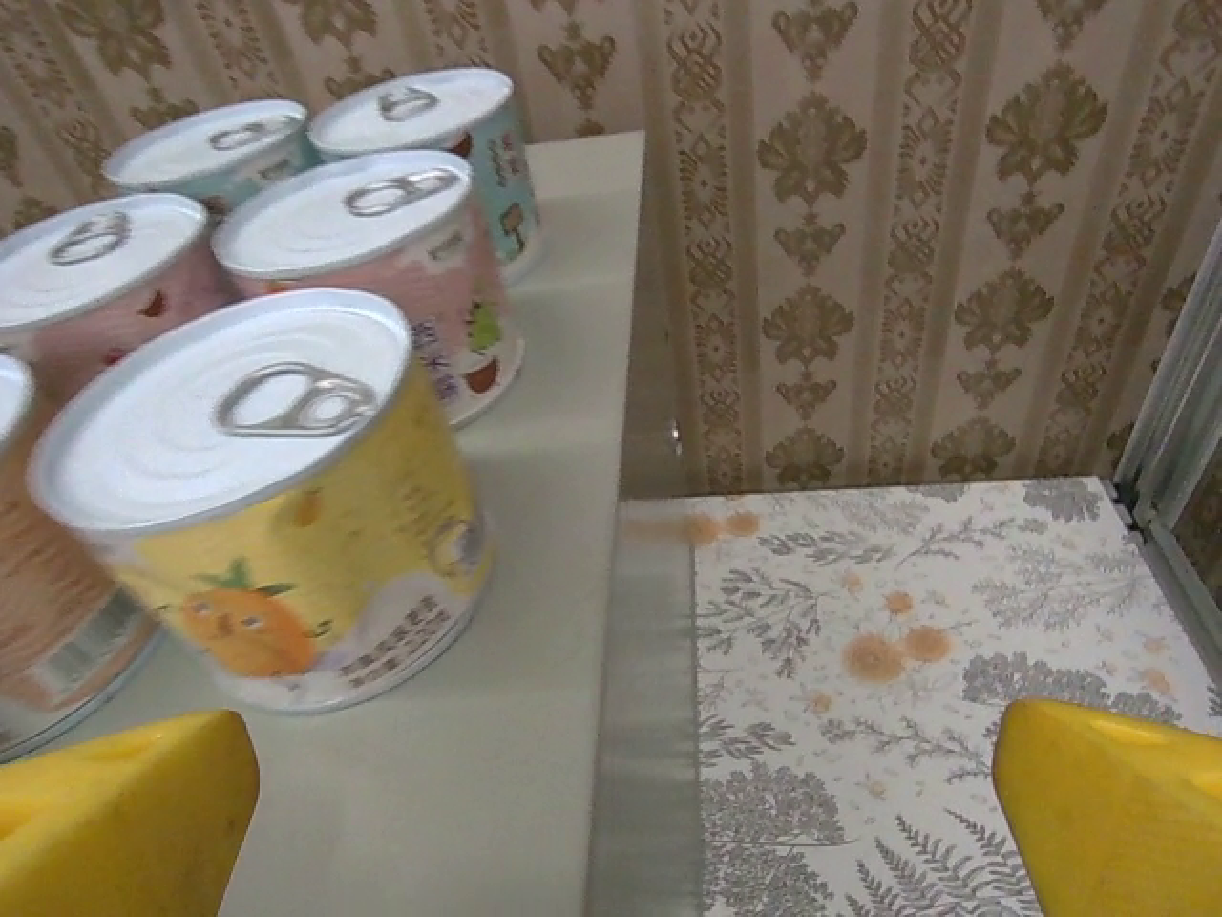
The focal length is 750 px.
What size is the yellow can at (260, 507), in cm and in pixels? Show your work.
Real size ≈ 9.3 cm
Opposite edges: (185, 326), (342, 705)
Size in the image = √((342 − 185)² + (705 − 326)²) = 410 px
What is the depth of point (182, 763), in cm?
8.0
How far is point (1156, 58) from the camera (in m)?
0.43
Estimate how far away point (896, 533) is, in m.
0.61
